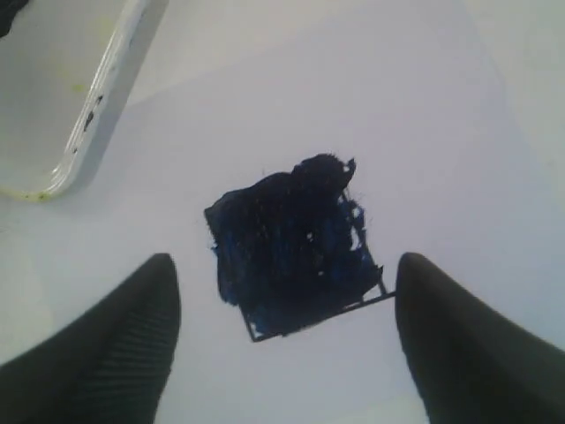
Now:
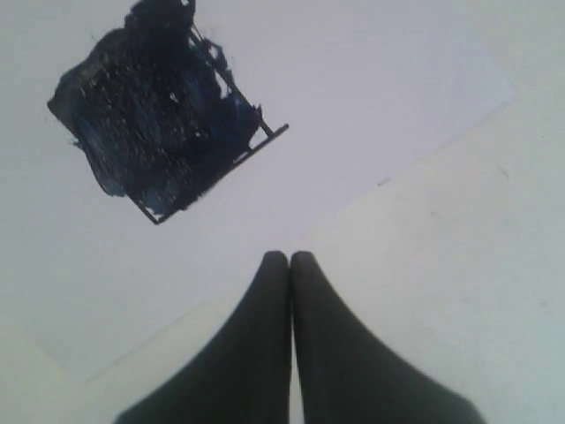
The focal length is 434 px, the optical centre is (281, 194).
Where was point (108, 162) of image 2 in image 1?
[233, 272]
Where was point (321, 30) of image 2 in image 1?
[453, 223]
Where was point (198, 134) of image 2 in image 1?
[320, 273]
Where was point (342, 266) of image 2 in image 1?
out of view
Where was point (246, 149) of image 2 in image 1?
[359, 300]
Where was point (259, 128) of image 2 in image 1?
[376, 285]
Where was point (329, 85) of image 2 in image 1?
[449, 269]
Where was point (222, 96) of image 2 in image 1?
[352, 249]
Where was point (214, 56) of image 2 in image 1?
[355, 216]
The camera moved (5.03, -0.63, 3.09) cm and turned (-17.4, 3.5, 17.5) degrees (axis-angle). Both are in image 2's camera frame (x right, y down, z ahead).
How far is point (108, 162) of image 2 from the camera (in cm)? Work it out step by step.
In image 1: (233, 272)
Lens distortion: small
Corrected for the turn = (233, 272) rotated by (17.4, -3.5, -17.5) degrees = (213, 156)
Parallax in x = 213 − 108 = 105 px
Pixels from centre = 213 − 281 = -68 px
Depth = (focal length × move right − pixels from centre × move ahead) / parallax = (434 × 5.03 − (-68) × 3.09) / 105 = (2183.02 − (-210.12)) / 105 = 2393.14 / 105 = 22.8 cm
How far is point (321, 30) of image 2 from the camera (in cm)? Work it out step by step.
In image 1: (453, 223)
Lens distortion: small
Corrected for the turn = (453, 223) rotated by (17.4, -3.5, -17.5) degrees = (410, 41)
Parallax in x = 410 − 321 = 89 px
Pixels from centre = 410 − 281 = 129 px
Depth = (focal length × move right − pixels from centre × move ahead) / parallax = (434 × 5.03 − 129 × 3.09) / 89 = (2183.02 − 398.61) / 89 = 1784.41 / 89 = 20.0 cm
